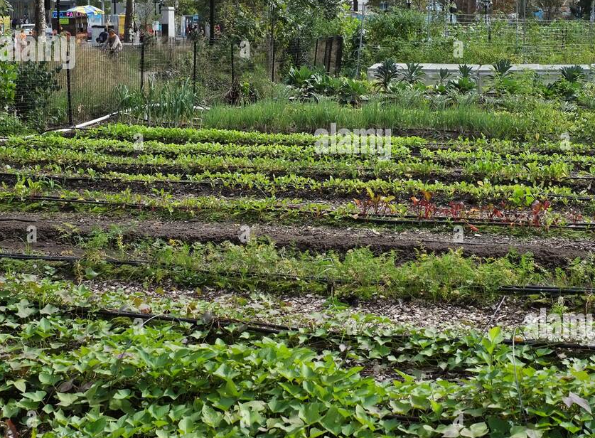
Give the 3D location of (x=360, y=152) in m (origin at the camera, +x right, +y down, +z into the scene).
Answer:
(0.83, -0.88, 11.95)

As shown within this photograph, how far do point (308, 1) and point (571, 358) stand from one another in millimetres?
20743

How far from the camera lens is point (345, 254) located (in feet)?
23.8

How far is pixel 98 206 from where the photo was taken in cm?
905

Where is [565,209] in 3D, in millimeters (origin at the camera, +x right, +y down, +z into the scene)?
(2657, -92, 8837)

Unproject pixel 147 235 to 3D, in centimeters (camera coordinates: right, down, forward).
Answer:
(-129, 14, 789)

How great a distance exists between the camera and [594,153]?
1210 cm

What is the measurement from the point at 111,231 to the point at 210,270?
4.22 ft

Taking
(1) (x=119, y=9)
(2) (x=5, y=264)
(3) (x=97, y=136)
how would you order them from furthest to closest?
(1) (x=119, y=9), (3) (x=97, y=136), (2) (x=5, y=264)

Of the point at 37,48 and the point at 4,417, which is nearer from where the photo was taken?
the point at 4,417

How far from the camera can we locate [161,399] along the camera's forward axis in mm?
4326

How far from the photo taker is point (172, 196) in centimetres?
950

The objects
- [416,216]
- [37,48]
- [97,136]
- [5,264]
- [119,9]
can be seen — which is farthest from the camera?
[119,9]

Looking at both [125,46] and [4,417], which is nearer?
[4,417]

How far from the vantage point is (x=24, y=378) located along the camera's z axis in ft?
15.2

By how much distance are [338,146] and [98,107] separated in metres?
6.68

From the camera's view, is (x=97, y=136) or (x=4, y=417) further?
(x=97, y=136)

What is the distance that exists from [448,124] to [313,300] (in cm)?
867

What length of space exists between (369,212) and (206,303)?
3.03 metres

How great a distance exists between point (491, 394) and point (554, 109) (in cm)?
1265

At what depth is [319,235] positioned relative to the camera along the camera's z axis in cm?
785

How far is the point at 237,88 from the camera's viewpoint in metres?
18.5

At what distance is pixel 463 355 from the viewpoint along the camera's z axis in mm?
4968
